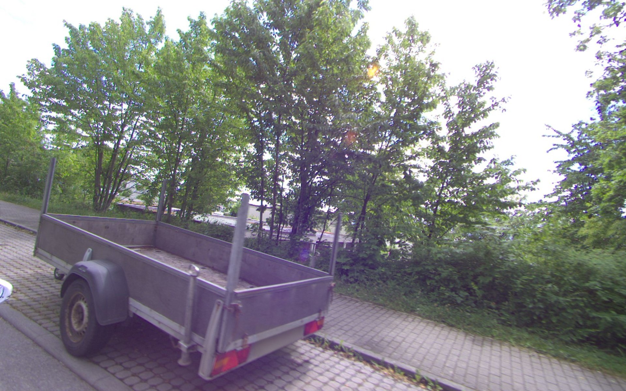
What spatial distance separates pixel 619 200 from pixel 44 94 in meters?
21.1

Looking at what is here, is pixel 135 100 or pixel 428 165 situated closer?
pixel 428 165

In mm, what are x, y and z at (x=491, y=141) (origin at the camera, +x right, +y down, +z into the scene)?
(3854, -1309, 6987)

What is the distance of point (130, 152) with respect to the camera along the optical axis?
13081mm

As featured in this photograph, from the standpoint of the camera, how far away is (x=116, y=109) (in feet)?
38.1

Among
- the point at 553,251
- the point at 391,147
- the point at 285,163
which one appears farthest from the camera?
the point at 285,163

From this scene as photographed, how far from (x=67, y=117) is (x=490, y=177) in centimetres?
1709

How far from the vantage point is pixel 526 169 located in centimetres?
844

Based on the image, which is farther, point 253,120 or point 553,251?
point 253,120

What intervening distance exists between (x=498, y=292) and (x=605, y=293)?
1436 mm

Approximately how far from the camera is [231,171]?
1139 centimetres

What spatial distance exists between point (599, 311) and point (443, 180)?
13.2 feet

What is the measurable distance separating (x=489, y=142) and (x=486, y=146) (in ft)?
0.58

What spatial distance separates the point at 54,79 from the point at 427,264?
39.8 ft

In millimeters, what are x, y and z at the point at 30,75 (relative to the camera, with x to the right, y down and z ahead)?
(-10234, -4466, 11589)

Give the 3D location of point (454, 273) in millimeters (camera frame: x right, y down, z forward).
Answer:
(2435, 1165, 5618)

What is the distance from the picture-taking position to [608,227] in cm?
1385

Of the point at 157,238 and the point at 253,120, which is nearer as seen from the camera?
the point at 157,238

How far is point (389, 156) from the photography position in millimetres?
7492

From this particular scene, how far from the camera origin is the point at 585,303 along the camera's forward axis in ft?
15.8

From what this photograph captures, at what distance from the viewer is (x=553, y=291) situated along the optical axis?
4.95m

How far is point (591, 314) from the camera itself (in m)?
4.63

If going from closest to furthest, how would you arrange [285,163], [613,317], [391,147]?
1. [613,317]
2. [391,147]
3. [285,163]
